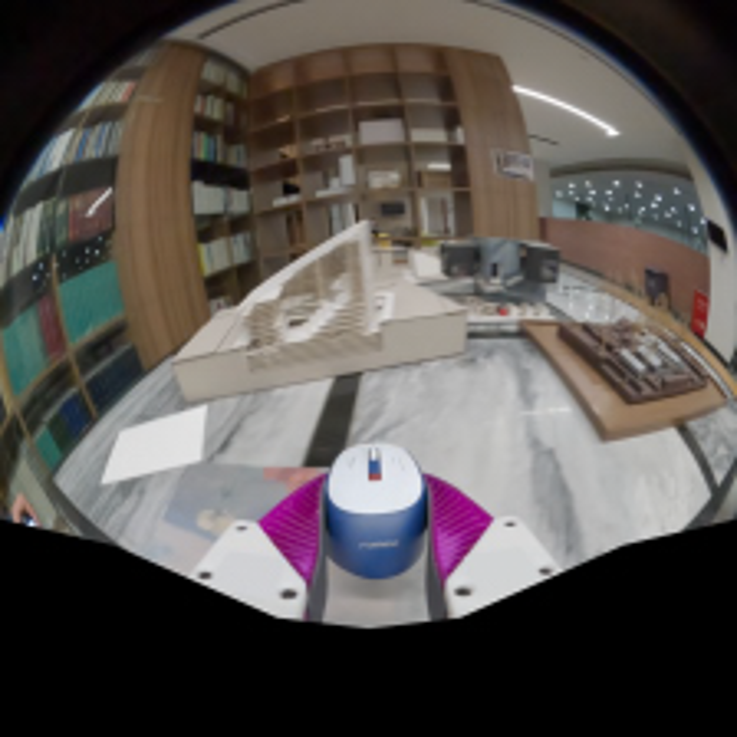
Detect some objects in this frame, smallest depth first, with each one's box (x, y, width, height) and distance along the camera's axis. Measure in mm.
- white paper sheet: [102, 405, 105, 79]; 358 mm
- white architectural model: [174, 224, 293, 177]; 470 mm
- wooden bookshelf: [191, 53, 69, 253]; 2366 mm

